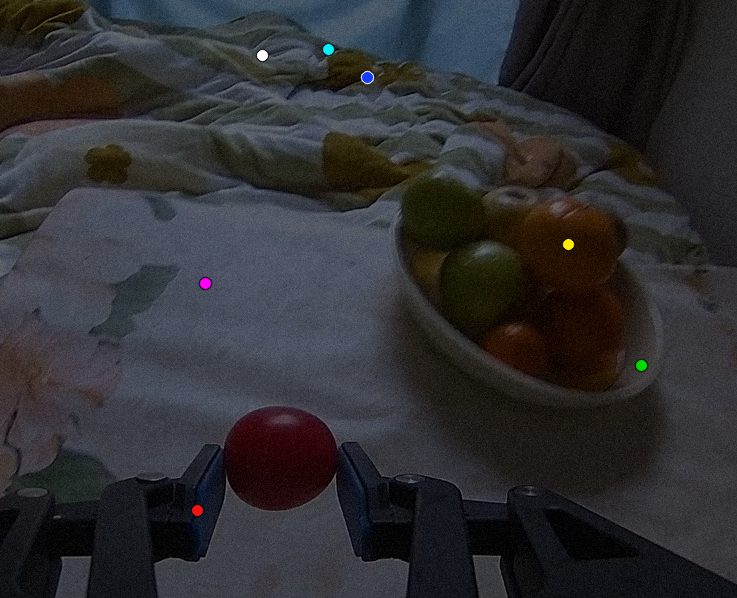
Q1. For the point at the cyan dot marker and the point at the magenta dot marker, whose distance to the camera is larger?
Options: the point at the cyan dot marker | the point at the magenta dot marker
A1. the point at the cyan dot marker

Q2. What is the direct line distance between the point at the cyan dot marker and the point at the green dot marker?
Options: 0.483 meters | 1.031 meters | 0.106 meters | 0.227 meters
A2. 1.031 meters

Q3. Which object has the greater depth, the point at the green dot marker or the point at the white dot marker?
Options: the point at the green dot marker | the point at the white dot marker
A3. the point at the white dot marker

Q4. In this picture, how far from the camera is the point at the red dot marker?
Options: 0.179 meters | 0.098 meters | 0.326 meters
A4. 0.098 meters

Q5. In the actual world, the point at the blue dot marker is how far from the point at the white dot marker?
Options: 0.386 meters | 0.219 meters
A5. 0.219 meters

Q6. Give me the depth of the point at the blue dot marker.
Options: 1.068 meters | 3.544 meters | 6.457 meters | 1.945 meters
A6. 1.068 meters

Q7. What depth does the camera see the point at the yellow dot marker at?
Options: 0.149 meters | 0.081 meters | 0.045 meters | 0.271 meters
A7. 0.271 meters

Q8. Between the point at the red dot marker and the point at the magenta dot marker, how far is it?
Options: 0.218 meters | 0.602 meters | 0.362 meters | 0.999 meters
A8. 0.218 meters

